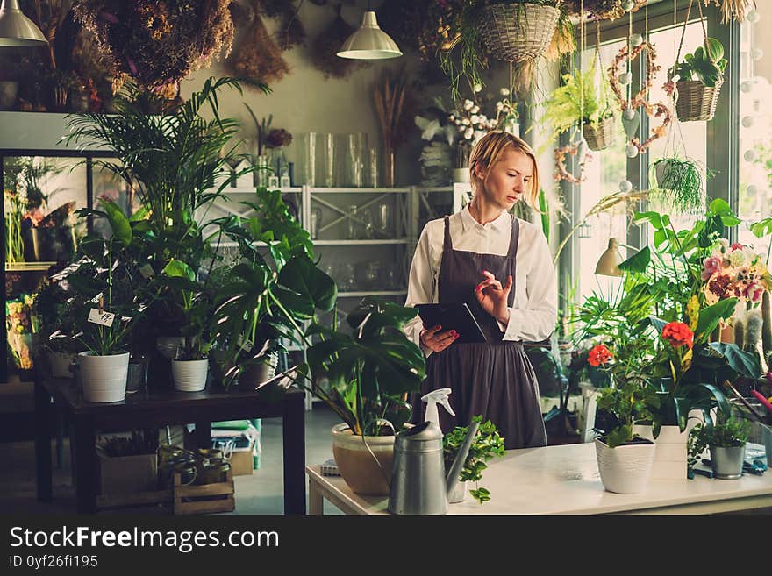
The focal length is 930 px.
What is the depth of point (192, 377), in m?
3.555
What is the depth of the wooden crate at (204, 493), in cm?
426.2
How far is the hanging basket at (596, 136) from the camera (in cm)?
486.7
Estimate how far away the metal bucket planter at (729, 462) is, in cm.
240.6
